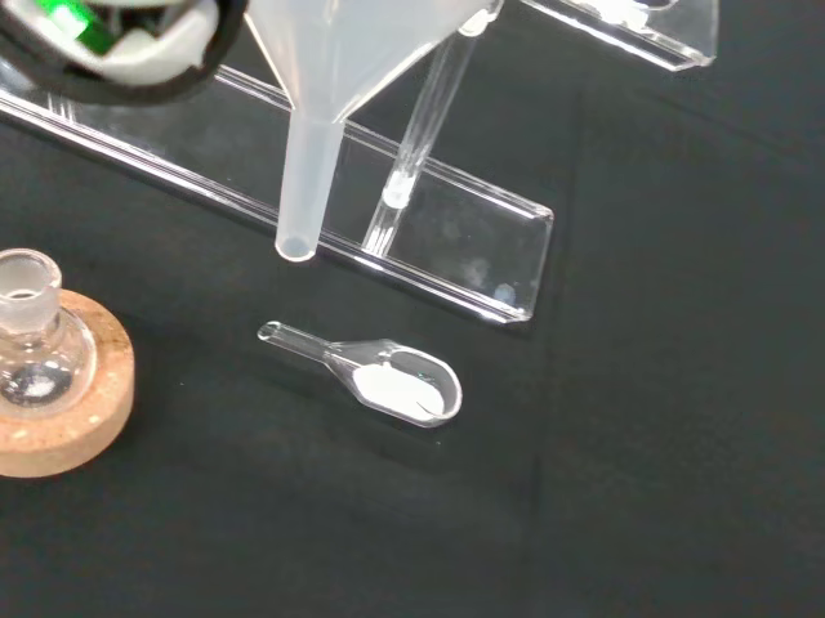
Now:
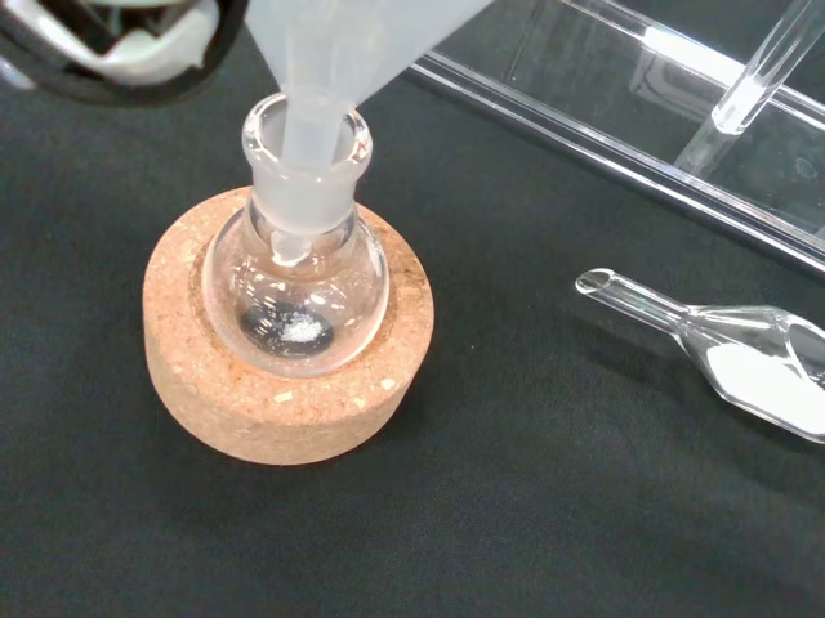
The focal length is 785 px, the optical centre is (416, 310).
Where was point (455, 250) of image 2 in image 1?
[175, 315]
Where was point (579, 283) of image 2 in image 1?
[260, 333]
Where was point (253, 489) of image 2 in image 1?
[12, 494]
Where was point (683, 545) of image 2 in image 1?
[320, 502]
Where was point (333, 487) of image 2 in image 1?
[70, 488]
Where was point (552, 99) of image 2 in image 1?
[261, 193]
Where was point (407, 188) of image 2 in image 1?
[141, 272]
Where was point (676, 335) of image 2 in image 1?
[326, 363]
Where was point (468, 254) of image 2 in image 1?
[185, 317]
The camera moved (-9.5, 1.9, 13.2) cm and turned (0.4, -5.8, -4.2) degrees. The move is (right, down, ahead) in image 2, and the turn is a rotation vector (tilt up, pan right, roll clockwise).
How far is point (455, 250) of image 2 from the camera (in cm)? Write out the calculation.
In image 1: (175, 315)
Lens distortion: small
With the camera's turn undone = (175, 315) rotated by (-0.4, 5.8, 4.2) degrees = (260, 306)
Parallax in x = 260 - 455 = -195 px
Pixels from centre = 260 - 416 = -156 px
Depth = (focal length * move right - pixels from centre * move ahead) / parallax = (785 * (-9.5) - (-156) * 13.2) / (-195) = (-7457.5 - (-2059.2)) / (-195) = -5398.3 / (-195) = 27.7 cm
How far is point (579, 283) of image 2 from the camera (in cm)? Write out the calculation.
In image 1: (260, 333)
Lens distortion: small
With the camera's turn undone = (260, 333) rotated by (-0.4, 5.8, 4.2) degrees = (340, 330)
Parallax in x = 340 - 579 = -239 px
Pixels from centre = 340 - 416 = -76 px
Depth = (focal length * move right - pixels from centre * move ahead) / parallax = (785 * (-9.5) - (-76) * 13.2) / (-239) = (-7457.5 - (-1003.2)) / (-239) = -6454.3 / (-239) = 27.0 cm
